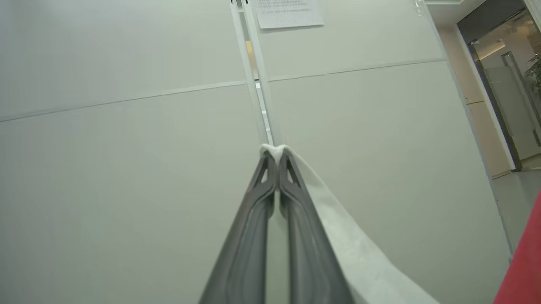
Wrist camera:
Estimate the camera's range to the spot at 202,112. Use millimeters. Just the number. 575
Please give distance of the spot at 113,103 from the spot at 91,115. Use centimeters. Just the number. 6.4
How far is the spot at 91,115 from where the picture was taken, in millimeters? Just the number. 537
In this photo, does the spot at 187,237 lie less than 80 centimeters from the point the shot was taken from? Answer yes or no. yes
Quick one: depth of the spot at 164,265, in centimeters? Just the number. 49.1
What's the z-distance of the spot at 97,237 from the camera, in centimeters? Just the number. 48.4
